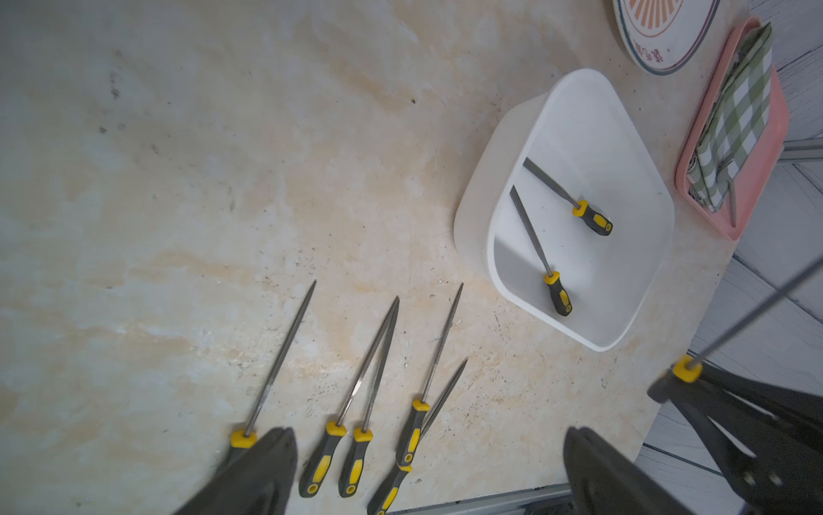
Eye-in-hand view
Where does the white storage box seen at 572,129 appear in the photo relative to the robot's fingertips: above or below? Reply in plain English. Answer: The white storage box seen at 572,129 appears above the robot's fingertips in the photo.
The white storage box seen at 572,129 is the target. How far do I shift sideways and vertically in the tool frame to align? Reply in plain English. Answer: Move 13.8 cm to the right and 7.5 cm up.
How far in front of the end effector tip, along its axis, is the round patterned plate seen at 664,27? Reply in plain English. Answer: 31.0 cm more.
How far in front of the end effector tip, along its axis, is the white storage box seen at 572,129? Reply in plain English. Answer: Looks like 21.8 cm.
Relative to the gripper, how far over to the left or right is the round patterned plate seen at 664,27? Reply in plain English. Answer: Something like 25.6 cm to the right.
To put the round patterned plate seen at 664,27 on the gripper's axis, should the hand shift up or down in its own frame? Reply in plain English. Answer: Go up.
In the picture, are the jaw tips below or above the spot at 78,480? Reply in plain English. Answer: In the picture, the jaw tips are above the spot at 78,480.
